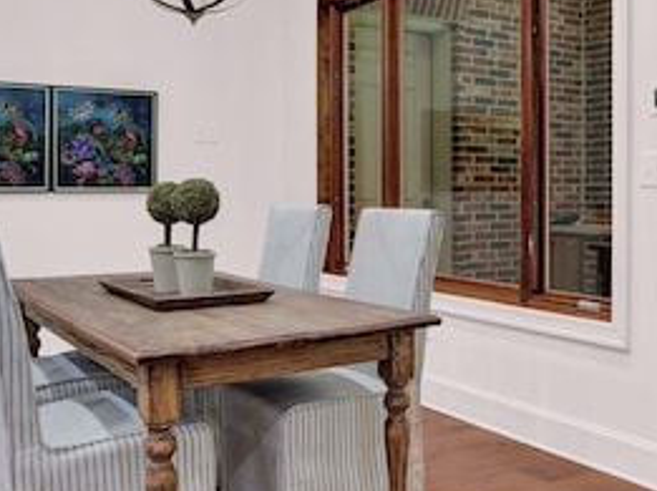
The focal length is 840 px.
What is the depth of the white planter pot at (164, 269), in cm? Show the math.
Opposite edges: (163, 244), (164, 293)
Actual size ≈ 15.5 cm
Size in the image = √((164 - 163)² + (293 - 244)²) = 49 px
Distance from the camera = focal length · actual size / size in the image = 840 · 15.5 / 49 = 265.7 cm
